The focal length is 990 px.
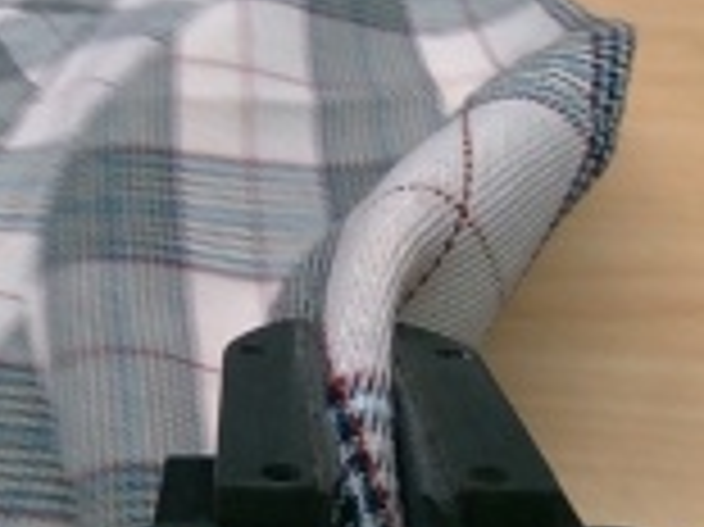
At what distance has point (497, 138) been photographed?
17.6cm

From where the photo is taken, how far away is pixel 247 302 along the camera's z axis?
220 millimetres

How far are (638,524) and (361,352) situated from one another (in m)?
0.10

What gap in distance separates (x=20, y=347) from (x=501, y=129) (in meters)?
0.12

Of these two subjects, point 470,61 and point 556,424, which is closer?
point 556,424

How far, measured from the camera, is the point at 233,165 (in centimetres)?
24.6

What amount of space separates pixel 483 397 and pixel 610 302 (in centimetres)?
15.4

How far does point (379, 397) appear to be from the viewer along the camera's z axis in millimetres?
111

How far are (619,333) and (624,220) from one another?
0.04 meters

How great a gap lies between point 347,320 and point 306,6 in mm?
181

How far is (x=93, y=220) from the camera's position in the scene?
0.738 feet

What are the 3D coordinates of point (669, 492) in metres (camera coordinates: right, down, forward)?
(0.062, 0.046, 0.198)

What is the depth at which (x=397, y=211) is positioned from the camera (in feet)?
0.52

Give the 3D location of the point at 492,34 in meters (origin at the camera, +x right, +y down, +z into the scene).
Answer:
(0.042, -0.070, 0.314)

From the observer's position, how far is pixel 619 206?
269mm

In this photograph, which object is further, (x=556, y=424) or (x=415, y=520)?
(x=556, y=424)

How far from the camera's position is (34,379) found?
0.21m

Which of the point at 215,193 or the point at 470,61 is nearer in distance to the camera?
the point at 215,193

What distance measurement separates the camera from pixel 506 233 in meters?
0.17

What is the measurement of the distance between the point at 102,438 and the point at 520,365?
9.4cm

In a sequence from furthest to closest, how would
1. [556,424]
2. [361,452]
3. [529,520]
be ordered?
[556,424] > [361,452] > [529,520]

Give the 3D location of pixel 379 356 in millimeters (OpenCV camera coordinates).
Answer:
(3, 11, 119)

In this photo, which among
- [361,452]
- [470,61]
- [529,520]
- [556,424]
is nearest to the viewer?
[529,520]
